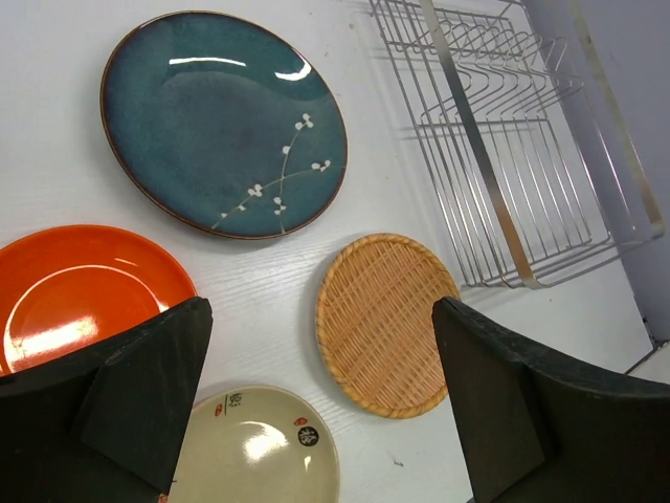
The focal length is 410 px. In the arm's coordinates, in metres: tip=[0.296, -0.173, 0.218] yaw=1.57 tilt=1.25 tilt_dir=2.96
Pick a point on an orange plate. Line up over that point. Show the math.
Orange plate: at (80, 283)
Spot straight below the gripper: (205, 349)
Offset right in the image ≈ -0.092 m
Offset up in the image ≈ 0.040 m
Image right, in the arm's axes = (cos(yaw), sin(yaw)) = (cos(1.57), sin(1.57)) = (0.001, 1.000)
Image up, in the arm's axes = (-sin(yaw), cos(yaw)) = (-1.000, 0.001)
Move = offset right × image right + offset up × image up = -0.092 × (0.001, 1.000) + 0.040 × (-1.000, 0.001) = (-0.040, -0.092) m
New position = tip + move = (0.296, -0.173) + (-0.040, -0.092) = (0.256, -0.265) m
Length of the move = √((-0.040)² + (-0.092)²) = 0.100 m
Lined up already (within 0.02 m)? 0.100 ≥ 0.02, so no
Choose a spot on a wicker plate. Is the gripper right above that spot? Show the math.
Wicker plate: at (382, 285)
Spot straight below the gripper: (205, 349)
Offset right in the image ≈ 0.164 m
Offset up in the image ≈ 0.068 m
Image right, in the arm's axes = (cos(yaw), sin(yaw)) = (cos(1.57), sin(1.57)) = (0.001, 1.000)
Image up, in the arm's axes = (-sin(yaw), cos(yaw)) = (-1.000, 0.001)
Move = offset right × image right + offset up × image up = 0.164 × (0.001, 1.000) + 0.068 × (-1.000, 0.001) = (-0.068, 0.164) m
New position = tip + move = (0.296, -0.173) + (-0.068, 0.164) = (0.228, -0.009) m
Length of the move = √((-0.068)² + 0.164²) = 0.178 m
Lined up (within 0.02 m)? 0.178 ≥ 0.02, so no
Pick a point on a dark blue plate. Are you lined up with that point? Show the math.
Dark blue plate: at (222, 121)
Spot straight below the gripper: (205, 349)
Offset right in the image ≈ -0.007 m, ignoring height (the point only appears right of the landing spot because of the viewpoint)
Offset up in the image ≈ 0.199 m
Image right, in the arm's axes = (cos(yaw), sin(yaw)) = (cos(1.57), sin(1.57)) = (0.001, 1.000)
Image up, in the arm's axes = (-sin(yaw), cos(yaw)) = (-1.000, 0.001)
Move = offset right × image right + offset up × image up = -0.007 × (0.001, 1.000) + 0.199 × (-1.000, 0.001) = (-0.199, -0.007) m
New position = tip + move = (0.296, -0.173) + (-0.199, -0.007) = (0.097, -0.180) m
Length of the move = √((-0.199)² + (-0.007)²) = 0.199 m
Lined up (within 0.02 m)? 0.199 ≥ 0.02, so no
